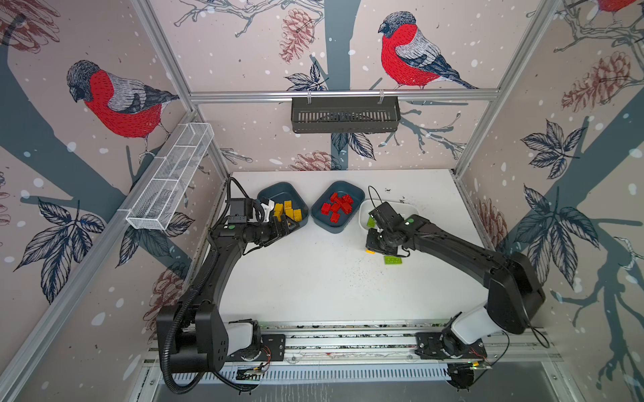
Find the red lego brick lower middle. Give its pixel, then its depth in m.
(346, 198), 1.112 m
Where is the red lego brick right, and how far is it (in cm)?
(346, 206), 107.8 cm
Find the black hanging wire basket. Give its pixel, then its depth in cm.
(309, 115), 97.4 cm
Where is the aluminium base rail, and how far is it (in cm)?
(385, 348), 75.4 cm
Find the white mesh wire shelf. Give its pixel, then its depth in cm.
(170, 174), 81.0 cm
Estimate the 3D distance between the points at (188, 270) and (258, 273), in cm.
30.1
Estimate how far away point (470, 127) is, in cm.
109.4
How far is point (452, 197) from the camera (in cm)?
114.9
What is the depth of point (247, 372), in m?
0.713
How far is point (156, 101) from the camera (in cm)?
82.8
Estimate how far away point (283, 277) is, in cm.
89.4
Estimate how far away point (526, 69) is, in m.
0.863
